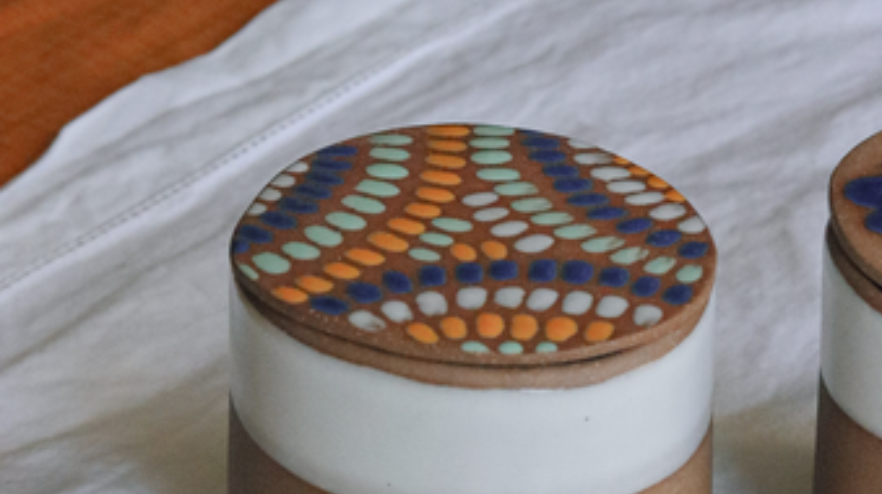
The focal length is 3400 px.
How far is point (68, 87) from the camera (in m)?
0.959
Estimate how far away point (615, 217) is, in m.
0.721
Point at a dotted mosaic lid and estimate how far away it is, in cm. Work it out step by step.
Location: (477, 248)
Edge pixels: (238, 232), (711, 258)
Size in the image = √((711 − 238)² + (258 − 232)²) = 474 px
Real size ≈ 9.9 cm
Depth = focal length × real size / size in the image = 3400 × 9.9 / 474 = 71.0 cm
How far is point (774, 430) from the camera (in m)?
0.859
